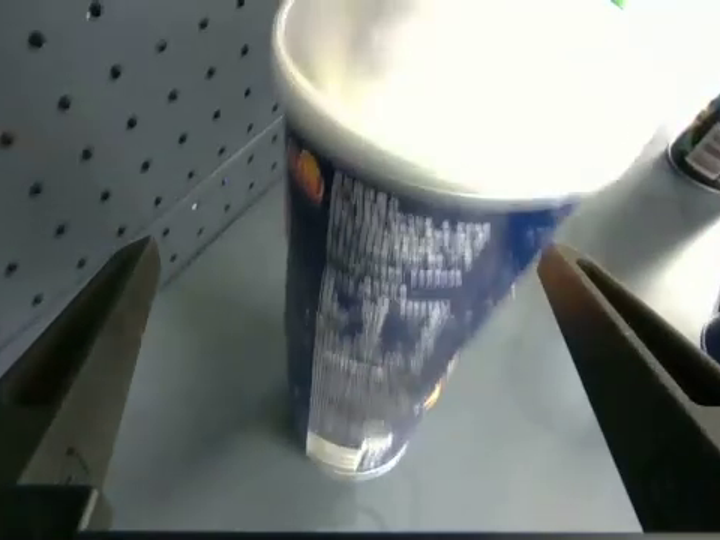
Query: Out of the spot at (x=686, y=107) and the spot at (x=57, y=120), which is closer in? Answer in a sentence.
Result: Comparing the spot at (x=686, y=107) with the spot at (x=57, y=120), the nearer to the camera is the spot at (x=57, y=120).
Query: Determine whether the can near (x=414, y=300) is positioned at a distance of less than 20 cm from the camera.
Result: yes
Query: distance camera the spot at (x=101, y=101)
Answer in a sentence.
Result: The camera is separated from the spot at (x=101, y=101) by 19.3 cm.
